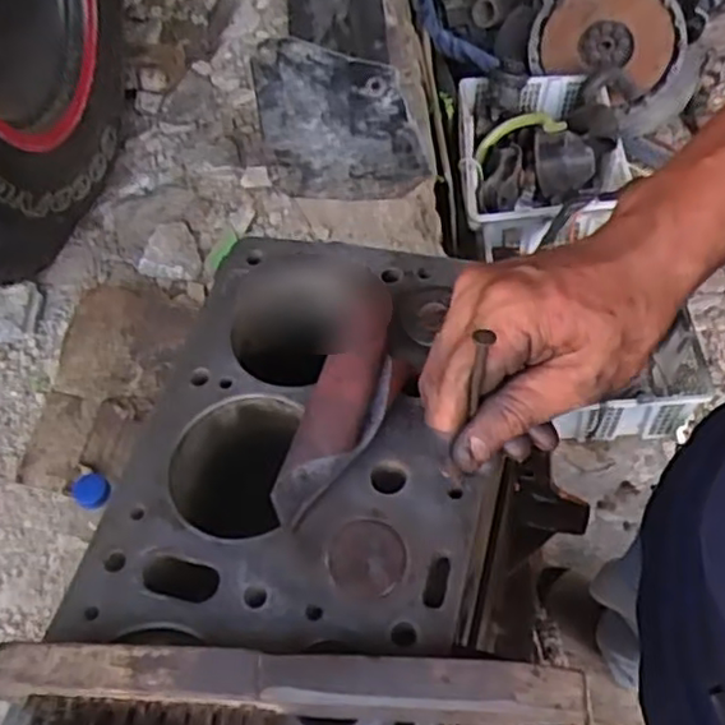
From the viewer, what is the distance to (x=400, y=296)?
0.432 metres

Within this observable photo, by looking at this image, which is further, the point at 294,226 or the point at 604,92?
the point at 604,92

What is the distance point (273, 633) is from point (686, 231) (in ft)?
0.815

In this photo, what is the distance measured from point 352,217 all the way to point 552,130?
82.6 centimetres

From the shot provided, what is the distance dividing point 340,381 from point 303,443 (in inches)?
1.39

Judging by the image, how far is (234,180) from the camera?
1190 mm

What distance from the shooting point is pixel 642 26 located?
185.9 centimetres

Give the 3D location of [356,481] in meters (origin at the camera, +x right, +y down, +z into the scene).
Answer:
(-0.003, 0.057, 0.373)

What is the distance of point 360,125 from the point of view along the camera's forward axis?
1055 mm

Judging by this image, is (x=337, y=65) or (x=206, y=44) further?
(x=206, y=44)

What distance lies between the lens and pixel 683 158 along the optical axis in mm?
344

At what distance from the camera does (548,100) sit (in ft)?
6.240

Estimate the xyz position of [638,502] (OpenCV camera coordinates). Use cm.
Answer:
(50.0, 25.3, 140.0)

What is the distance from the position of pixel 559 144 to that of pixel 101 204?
1.050m

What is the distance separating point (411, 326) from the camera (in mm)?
422

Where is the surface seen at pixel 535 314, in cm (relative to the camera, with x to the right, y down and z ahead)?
(6.9, -1.9, 31.1)

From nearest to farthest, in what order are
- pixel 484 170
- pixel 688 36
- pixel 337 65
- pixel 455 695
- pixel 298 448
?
1. pixel 455 695
2. pixel 298 448
3. pixel 337 65
4. pixel 484 170
5. pixel 688 36

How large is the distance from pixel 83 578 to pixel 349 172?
0.859 meters

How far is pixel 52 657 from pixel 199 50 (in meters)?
1.315

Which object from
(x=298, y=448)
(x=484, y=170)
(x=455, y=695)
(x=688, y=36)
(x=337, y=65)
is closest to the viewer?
(x=455, y=695)

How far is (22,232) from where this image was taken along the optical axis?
94.2 cm

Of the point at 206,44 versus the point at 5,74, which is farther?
the point at 206,44

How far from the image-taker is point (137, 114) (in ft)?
4.235
